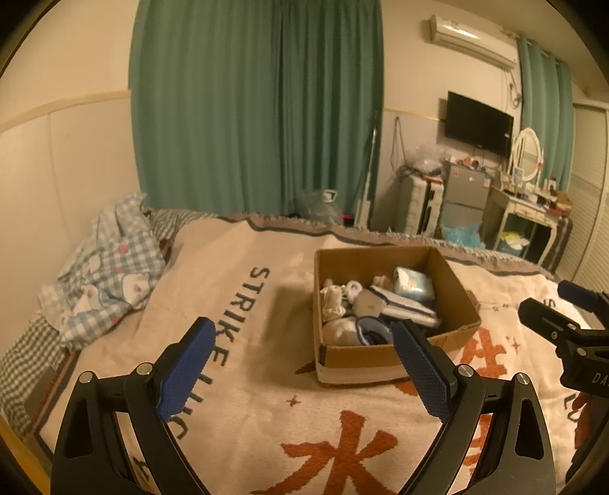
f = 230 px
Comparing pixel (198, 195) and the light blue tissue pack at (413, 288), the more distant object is pixel (198, 195).
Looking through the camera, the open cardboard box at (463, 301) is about 28.0 cm away.
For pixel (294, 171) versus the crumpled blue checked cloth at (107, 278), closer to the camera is the crumpled blue checked cloth at (107, 278).
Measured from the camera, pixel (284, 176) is 217.2 cm away.
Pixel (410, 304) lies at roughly 30.2 cm from the camera.
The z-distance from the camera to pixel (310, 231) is 60.2 cm.
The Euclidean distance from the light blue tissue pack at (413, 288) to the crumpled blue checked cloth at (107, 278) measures 57.4 cm.
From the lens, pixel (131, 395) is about 5.2 cm away.
